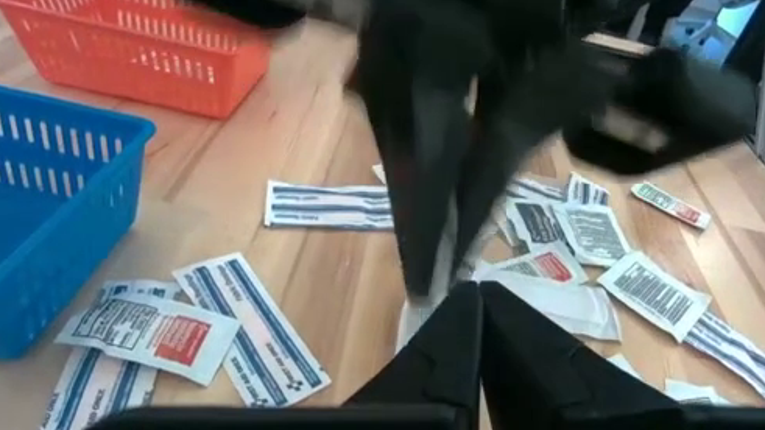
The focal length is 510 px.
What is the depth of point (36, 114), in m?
0.240
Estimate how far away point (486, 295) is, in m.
0.098
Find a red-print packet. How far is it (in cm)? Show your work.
Location: (647, 192)
Edge pixels: (635, 185), (708, 224)
Size in the image = sqrt((708 - 635)^2 + (224 - 185)^2) = 83 px
True size: about 6.1 cm
Distance = focal length * true size / size in the image = 510 * 6.1 / 83 = 37.5 cm
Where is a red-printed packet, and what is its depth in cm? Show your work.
Location: (159, 332)
Edge pixels: (81, 311), (225, 353)
Size in the image = sqrt((225 - 81)^2 + (353 - 311)^2) = 150 px
True size: about 6.1 cm
Distance = focal length * true size / size in the image = 510 * 6.1 / 150 = 20.7 cm
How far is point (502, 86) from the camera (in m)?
0.153
